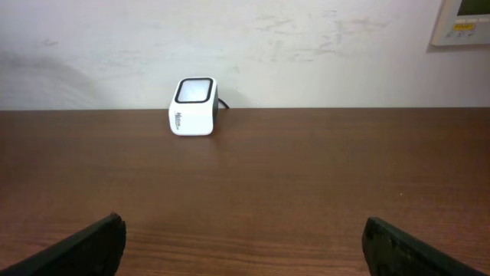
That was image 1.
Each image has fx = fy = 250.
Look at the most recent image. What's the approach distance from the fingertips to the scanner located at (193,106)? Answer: 40.4 centimetres
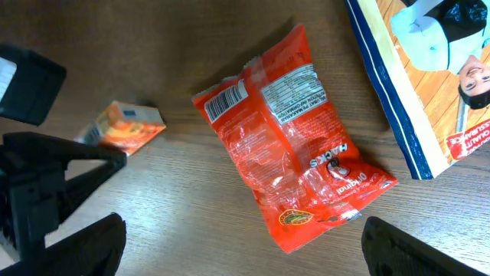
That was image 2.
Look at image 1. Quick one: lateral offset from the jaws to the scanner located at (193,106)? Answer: left by 10.1 centimetres
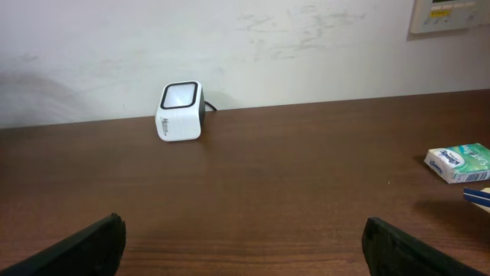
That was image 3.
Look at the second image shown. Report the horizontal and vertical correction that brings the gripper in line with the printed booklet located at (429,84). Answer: right by 11.0 centimetres, up by 3.9 centimetres
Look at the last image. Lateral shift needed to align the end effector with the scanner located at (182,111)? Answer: left by 12.4 centimetres
